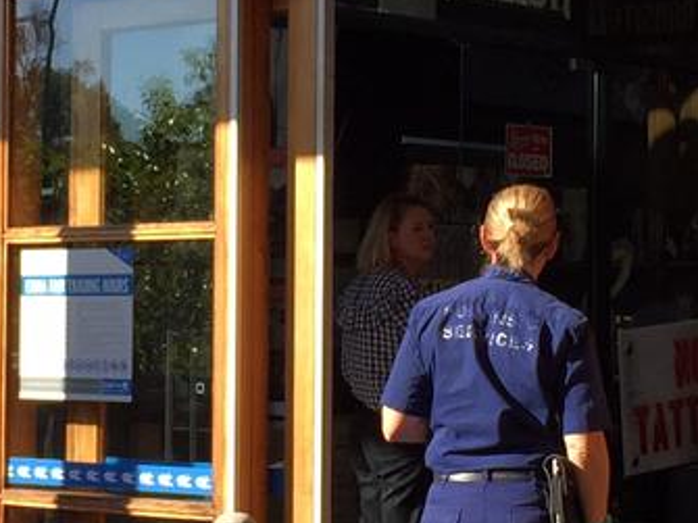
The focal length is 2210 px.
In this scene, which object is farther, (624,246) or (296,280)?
(624,246)

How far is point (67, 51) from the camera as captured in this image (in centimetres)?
764

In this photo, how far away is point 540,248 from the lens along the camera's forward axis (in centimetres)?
615

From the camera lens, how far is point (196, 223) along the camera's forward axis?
718cm

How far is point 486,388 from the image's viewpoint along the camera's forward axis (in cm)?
595

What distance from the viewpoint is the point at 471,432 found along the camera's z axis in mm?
5949

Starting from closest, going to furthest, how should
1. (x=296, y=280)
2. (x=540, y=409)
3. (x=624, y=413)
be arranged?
1. (x=540, y=409)
2. (x=296, y=280)
3. (x=624, y=413)

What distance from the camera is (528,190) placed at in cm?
614

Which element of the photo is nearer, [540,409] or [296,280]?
[540,409]

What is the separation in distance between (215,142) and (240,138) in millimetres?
113

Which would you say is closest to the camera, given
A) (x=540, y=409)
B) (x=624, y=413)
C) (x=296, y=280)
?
(x=540, y=409)

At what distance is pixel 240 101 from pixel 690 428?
3263mm

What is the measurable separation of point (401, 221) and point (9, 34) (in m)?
1.54

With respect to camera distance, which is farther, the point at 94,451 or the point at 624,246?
the point at 624,246

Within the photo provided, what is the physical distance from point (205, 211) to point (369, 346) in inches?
40.9

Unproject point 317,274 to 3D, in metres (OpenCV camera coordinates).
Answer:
(-0.10, 0.04, 6.93)

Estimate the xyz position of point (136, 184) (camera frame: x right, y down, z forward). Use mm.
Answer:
(-711, -258, 7421)

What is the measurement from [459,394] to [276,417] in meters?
1.52

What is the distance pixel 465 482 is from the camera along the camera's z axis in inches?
234

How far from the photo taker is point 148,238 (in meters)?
7.31

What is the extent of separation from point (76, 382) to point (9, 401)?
32cm

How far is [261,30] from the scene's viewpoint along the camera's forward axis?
23.4ft

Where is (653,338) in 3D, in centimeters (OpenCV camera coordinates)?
(128, 33, 932)
